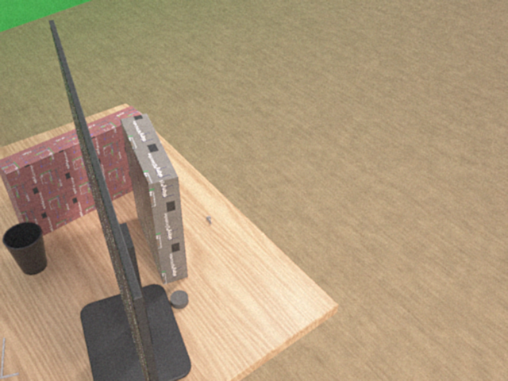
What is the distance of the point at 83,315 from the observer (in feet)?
3.348

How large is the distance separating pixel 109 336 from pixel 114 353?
40 millimetres

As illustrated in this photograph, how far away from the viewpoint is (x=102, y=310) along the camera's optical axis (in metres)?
1.030

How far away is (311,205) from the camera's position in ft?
8.133

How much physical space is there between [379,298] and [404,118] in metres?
1.317

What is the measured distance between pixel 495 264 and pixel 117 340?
5.872 ft

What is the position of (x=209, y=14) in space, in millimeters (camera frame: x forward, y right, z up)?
(4014, -342, 1340)

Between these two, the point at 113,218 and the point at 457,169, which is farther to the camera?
the point at 457,169

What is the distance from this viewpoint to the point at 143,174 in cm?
93.2

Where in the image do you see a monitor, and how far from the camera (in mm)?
(109, 311), 1029 mm

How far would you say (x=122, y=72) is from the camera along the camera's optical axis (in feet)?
10.973

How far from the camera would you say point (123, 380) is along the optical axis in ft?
3.029

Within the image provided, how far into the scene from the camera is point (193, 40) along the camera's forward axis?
12.103 feet

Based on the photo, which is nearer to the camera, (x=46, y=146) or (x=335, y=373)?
(x=46, y=146)

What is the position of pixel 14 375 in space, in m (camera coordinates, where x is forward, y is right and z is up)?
(0.934, -0.424, -0.329)

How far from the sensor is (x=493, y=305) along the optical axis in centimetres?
207.8

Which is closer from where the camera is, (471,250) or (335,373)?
(335,373)

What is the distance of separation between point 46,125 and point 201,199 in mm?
1946

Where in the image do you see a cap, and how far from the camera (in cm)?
[179,299], 104.7 cm
